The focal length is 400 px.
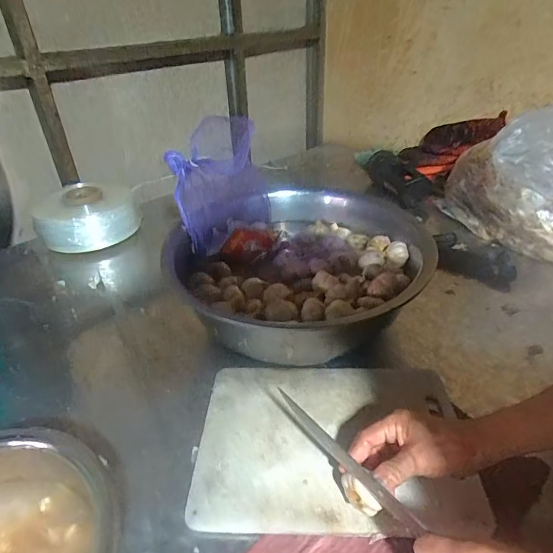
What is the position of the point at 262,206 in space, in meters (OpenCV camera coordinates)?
(-0.029, -0.147, 0.846)

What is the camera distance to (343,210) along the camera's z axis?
832mm

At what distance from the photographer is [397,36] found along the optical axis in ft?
4.477

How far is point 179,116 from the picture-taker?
4.433 ft

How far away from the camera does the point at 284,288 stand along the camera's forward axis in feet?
2.108

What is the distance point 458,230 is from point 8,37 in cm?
112.9

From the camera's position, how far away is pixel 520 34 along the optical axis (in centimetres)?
108.5

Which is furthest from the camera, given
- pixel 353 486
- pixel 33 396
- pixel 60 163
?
pixel 60 163

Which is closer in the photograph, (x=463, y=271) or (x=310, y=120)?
(x=463, y=271)

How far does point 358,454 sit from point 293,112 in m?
1.526

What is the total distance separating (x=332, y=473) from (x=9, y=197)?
104.4 cm

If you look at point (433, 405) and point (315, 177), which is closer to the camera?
point (433, 405)

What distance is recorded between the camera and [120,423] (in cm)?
58.2

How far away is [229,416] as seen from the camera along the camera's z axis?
56.1 cm

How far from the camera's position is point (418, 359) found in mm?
653

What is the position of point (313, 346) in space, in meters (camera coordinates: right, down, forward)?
(0.050, 0.096, 0.550)

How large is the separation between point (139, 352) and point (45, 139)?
673mm

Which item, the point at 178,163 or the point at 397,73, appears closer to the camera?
the point at 178,163

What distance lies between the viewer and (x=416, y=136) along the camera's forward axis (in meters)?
1.417

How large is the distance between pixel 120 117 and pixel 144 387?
0.850 metres

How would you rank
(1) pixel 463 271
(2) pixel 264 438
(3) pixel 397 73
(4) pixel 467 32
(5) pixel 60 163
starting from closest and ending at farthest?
(2) pixel 264 438 < (1) pixel 463 271 < (5) pixel 60 163 < (4) pixel 467 32 < (3) pixel 397 73

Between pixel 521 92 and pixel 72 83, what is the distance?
3.925 feet

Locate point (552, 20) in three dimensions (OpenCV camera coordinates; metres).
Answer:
(0.708, -0.656, 1.027)
